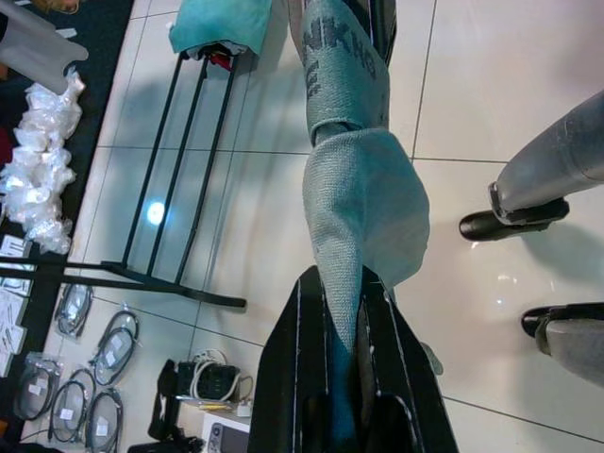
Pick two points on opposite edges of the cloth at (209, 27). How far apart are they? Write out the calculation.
Real size: about 26.4 cm
Opposite edges: (174, 27), (266, 27)
Apparent size = 266 - 174 = 92 px
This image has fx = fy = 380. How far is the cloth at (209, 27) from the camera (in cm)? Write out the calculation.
Depth = focal length * real size / apparent size = 380 * 26.4 / 92 = 109.0 cm
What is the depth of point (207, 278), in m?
1.069
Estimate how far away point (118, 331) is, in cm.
111.0
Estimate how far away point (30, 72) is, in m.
0.782
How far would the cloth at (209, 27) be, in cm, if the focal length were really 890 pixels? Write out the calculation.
Depth = focal length * real size / apparent size = 890 * 26.4 / 92 = 255.4 cm
